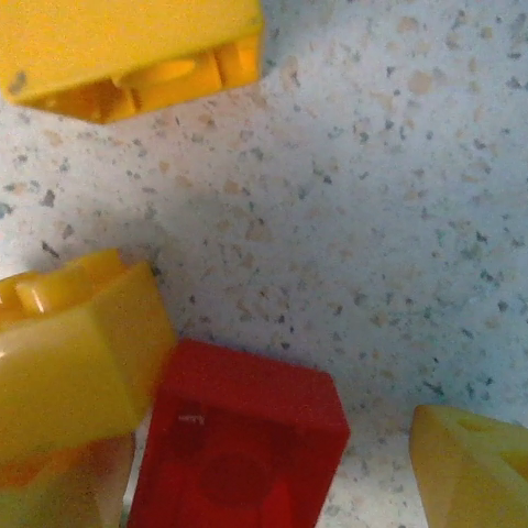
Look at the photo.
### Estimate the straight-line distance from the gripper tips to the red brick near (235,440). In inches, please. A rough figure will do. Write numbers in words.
One inch

